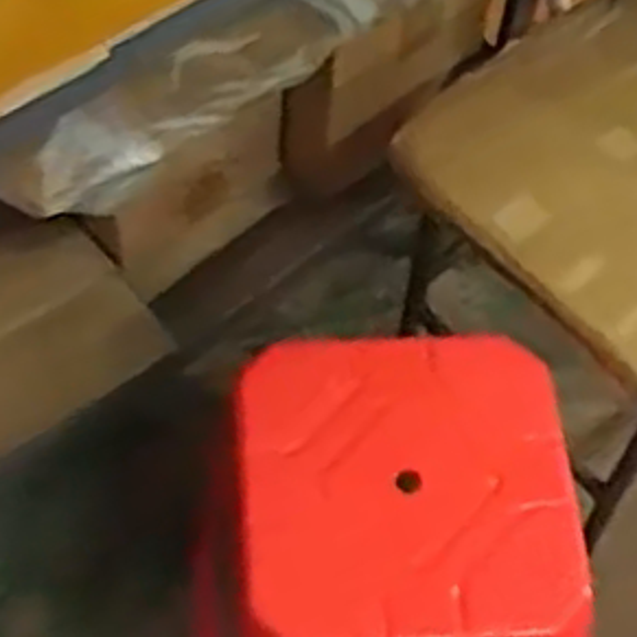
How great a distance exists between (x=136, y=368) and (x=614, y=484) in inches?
19.97

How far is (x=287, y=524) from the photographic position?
1.05 m

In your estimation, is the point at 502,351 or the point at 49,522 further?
the point at 49,522

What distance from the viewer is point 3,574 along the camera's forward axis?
4.686ft

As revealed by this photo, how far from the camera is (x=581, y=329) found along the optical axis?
1.11 m

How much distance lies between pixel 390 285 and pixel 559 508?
0.65 metres

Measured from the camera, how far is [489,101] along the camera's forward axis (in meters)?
1.23

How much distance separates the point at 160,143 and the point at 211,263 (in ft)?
0.88

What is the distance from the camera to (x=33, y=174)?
112.8cm

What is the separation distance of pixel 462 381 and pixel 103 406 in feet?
1.44

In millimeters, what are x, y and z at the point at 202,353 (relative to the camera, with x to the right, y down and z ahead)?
(-128, 38, 1468)

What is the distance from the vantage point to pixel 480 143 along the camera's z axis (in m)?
1.21

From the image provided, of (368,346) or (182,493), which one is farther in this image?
(182,493)

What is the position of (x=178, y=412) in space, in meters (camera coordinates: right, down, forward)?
(-0.152, 0.102, 1.449)

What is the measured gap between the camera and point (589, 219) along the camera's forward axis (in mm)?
1173

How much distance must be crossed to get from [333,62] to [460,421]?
40.9 cm

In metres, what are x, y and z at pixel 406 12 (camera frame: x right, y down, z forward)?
(0.091, -0.317, 1.349)

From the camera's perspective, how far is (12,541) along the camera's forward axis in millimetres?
1434

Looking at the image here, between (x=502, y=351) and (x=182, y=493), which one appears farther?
(x=182, y=493)

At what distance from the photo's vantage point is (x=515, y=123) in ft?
4.01

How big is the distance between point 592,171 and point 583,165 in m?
0.01
